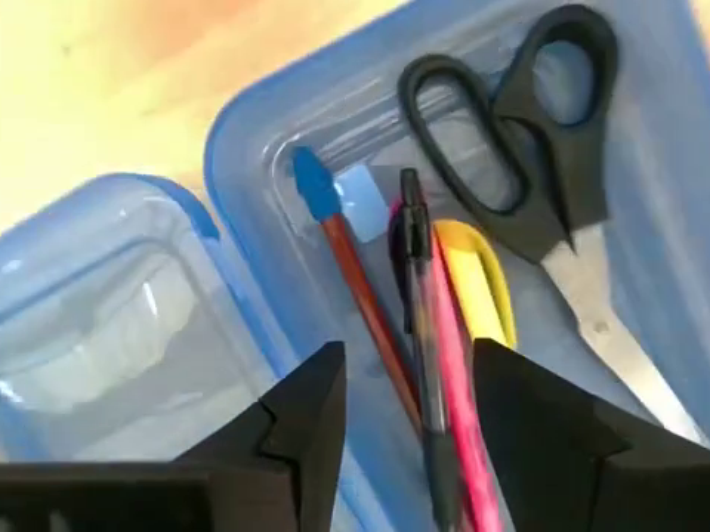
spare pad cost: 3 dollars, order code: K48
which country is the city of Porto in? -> Portugal
The blue cap at (315,182) is how far from the camera (centimetres)? Round it. -> 16
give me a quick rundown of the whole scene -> A blue translucent plastic container sits open on a light wooden surface, holding black-handled scissors, a pencil with a blue cap, pens and a few other small items. Two dark gripper fingers reach in from the bottom edge.
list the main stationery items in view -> scissors, pencil, pens, small light blue block, yellow item
Estimate how far the pink pen at (457,380) lies from the blue cap at (315,182) in the physical scene. (in centimetres) Round it. -> 8
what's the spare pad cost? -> The spare pad costs 3 dollars.
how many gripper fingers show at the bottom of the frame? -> Two gripper fingers show there.
